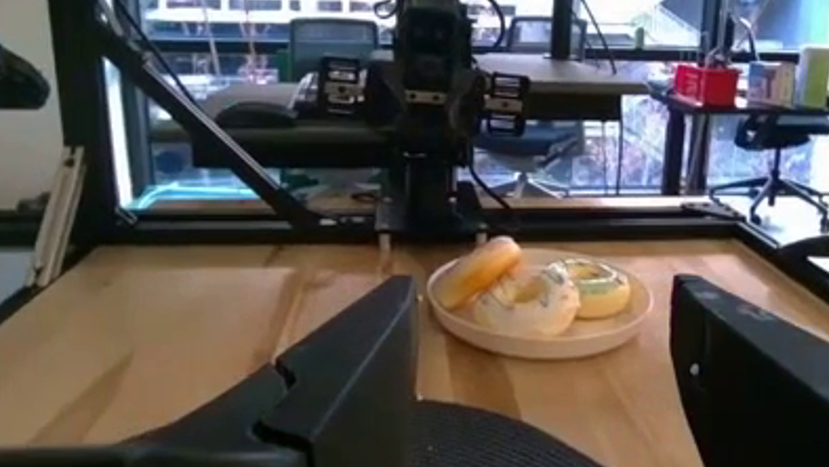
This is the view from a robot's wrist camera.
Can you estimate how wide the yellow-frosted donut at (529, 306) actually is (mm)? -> 78
